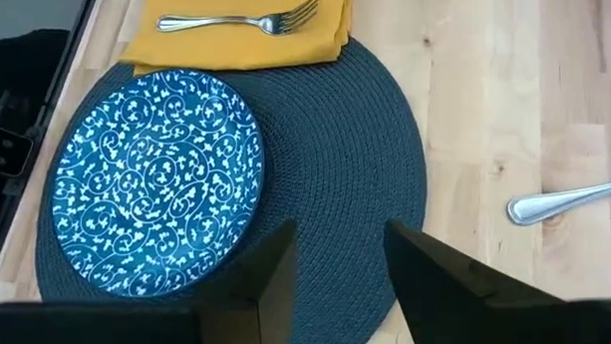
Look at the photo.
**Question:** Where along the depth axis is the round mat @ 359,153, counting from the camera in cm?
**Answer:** 27.8

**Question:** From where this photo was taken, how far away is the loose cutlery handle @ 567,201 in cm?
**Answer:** 23.2

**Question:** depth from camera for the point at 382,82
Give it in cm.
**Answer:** 29.3

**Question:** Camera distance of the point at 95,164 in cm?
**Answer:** 32.5

